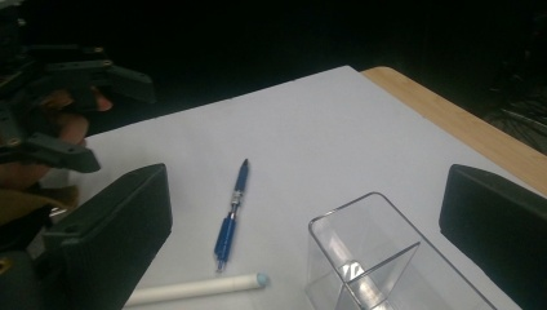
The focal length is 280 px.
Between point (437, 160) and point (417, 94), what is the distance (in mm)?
200

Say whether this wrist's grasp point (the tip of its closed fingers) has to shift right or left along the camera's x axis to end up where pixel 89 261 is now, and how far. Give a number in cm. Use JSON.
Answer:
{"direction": "left", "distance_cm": 4.4}

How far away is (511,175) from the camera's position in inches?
13.48

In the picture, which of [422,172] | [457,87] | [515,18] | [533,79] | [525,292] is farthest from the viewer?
[533,79]

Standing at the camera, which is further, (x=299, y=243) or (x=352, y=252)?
(x=299, y=243)

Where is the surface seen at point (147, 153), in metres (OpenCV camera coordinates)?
(-0.178, -0.002, 0.395)

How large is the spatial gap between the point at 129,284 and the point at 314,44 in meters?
0.905

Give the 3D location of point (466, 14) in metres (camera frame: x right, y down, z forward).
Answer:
(0.840, -0.609, 1.212)

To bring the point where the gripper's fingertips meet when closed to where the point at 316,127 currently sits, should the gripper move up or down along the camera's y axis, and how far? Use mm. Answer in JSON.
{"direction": "up", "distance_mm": 48}

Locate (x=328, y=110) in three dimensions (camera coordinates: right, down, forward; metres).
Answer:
(0.090, -0.072, 0.460)

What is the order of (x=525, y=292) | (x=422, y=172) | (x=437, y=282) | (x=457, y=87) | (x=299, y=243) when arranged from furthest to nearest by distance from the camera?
(x=457, y=87)
(x=422, y=172)
(x=299, y=243)
(x=437, y=282)
(x=525, y=292)

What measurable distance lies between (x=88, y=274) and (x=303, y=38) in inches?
34.45

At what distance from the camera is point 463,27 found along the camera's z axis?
1.245 meters

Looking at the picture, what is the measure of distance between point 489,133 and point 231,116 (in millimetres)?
402

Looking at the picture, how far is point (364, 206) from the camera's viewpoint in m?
0.201

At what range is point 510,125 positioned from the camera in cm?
156.6

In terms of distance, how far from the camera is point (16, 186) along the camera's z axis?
0.866ft

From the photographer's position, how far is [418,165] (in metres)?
0.361

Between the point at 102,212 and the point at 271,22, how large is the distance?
0.771 metres

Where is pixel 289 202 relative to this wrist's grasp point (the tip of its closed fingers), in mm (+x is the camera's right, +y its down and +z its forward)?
(10, 48, 213)

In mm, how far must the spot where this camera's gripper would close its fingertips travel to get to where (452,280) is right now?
128

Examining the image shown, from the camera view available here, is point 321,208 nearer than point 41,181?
Yes

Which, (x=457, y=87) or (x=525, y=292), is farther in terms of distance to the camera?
(x=457, y=87)

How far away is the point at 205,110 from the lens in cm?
47.0

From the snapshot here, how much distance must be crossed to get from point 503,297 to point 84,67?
0.414m

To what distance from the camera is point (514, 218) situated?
0.065 m

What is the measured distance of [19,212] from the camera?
0.932ft
